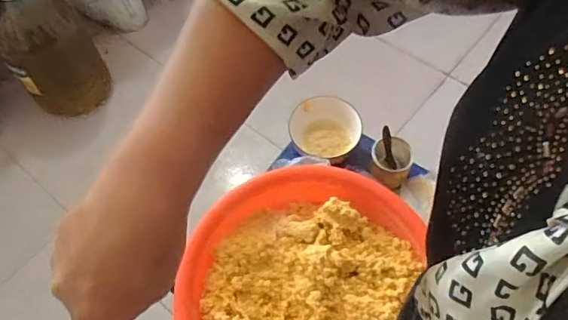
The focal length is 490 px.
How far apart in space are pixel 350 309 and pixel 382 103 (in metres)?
1.061

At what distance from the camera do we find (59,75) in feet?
5.754

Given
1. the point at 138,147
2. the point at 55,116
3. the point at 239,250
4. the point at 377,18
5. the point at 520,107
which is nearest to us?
the point at 520,107

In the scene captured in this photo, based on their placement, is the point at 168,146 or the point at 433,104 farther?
the point at 433,104

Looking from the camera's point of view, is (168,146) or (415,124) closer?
(168,146)

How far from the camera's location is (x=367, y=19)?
344 mm

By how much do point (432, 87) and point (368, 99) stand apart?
0.236 metres

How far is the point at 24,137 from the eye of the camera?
6.117 ft

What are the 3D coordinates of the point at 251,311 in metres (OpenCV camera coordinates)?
(-0.056, 0.258, 0.832)

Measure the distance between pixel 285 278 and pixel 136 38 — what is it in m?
1.546

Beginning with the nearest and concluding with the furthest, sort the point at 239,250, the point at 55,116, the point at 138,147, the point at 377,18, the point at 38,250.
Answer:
the point at 138,147 < the point at 377,18 < the point at 239,250 < the point at 38,250 < the point at 55,116

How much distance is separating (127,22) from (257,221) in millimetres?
1458

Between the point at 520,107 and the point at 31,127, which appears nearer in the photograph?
the point at 520,107

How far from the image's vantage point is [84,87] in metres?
1.854

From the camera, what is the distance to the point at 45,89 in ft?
5.662

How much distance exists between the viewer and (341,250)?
2.636 ft

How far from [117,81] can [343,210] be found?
1422 mm

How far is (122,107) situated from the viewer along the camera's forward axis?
75.27 inches

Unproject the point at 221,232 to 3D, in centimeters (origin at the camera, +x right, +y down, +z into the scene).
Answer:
(-11.1, 12.8, 86.9)

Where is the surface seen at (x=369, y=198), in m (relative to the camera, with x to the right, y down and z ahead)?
(0.153, 0.068, 0.872)

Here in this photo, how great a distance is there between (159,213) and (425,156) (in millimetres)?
1568

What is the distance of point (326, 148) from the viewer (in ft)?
3.543

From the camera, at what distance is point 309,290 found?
2.636 ft
